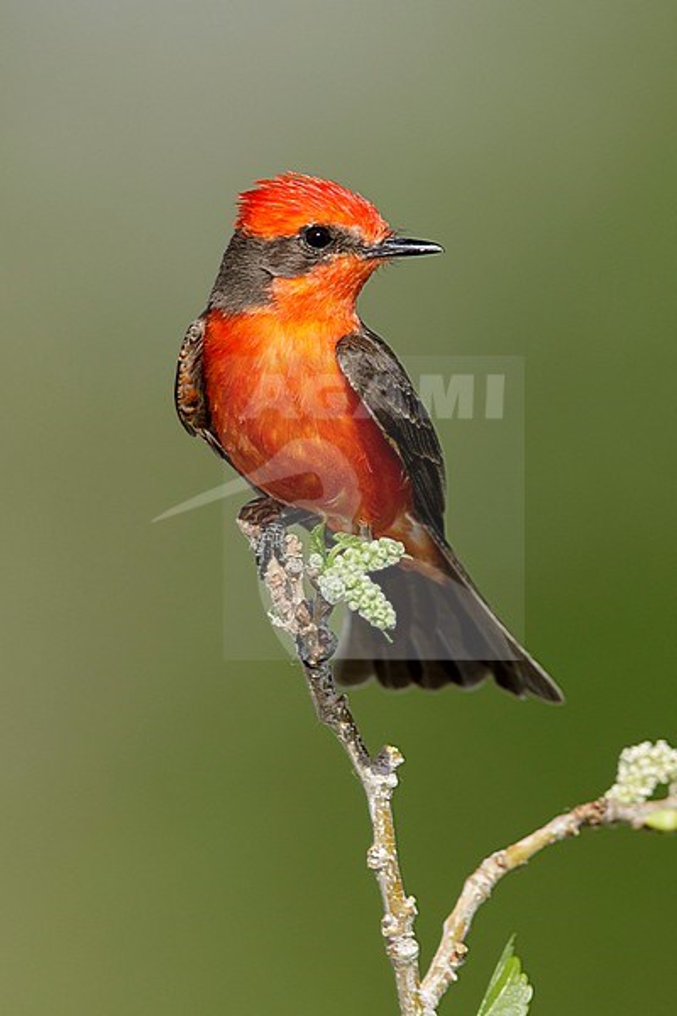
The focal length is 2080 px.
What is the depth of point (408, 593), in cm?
45.8
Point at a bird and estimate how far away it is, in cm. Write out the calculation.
Pixel: (342, 425)
Endpoints: (241, 197), (459, 684)
Apparent span = sqrt((459 - 241)^2 + (684 - 197)^2) = 534 px
Actual span ≈ 11.3 cm
Depth = focal length * actual span / apparent span = 2080 * 11.3 / 534 = 44.0 cm
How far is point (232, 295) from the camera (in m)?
0.45
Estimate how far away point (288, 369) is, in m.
0.44
